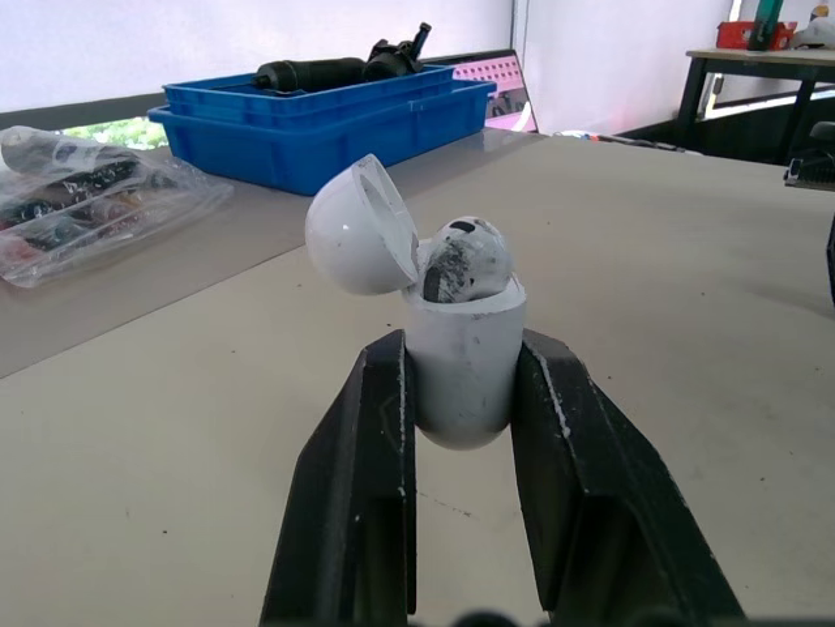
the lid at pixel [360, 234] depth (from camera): 73 millimetres
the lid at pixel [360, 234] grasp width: 17 millimetres
